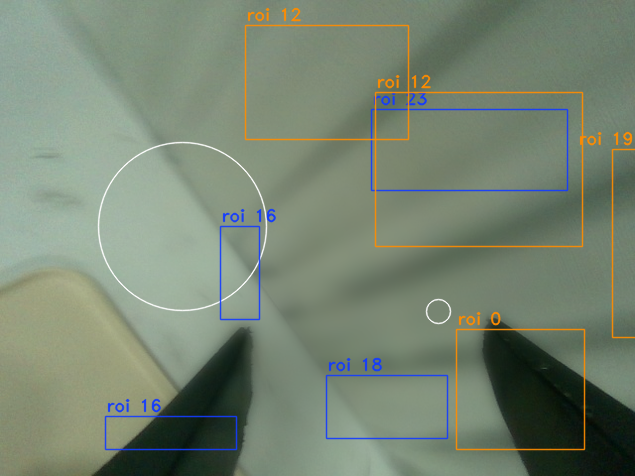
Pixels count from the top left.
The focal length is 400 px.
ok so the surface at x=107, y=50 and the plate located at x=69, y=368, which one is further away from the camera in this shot The surface at x=107, y=50
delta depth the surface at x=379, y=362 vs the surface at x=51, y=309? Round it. 0.07m
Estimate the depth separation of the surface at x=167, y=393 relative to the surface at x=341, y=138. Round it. 0.05m
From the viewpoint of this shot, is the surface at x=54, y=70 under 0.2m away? No
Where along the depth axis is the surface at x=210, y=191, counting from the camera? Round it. 0.46m
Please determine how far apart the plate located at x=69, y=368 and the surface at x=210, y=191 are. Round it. 0.23m
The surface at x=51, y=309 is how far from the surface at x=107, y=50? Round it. 0.30m
